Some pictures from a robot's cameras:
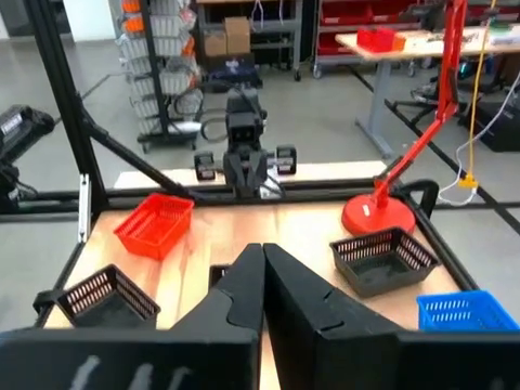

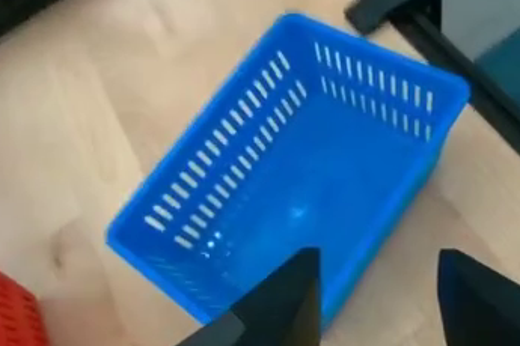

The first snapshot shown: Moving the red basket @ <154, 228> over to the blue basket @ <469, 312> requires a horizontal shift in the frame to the right.
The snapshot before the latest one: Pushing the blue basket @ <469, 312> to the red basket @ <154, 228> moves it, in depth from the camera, farther
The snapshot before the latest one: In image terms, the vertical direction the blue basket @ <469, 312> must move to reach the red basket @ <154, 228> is up.
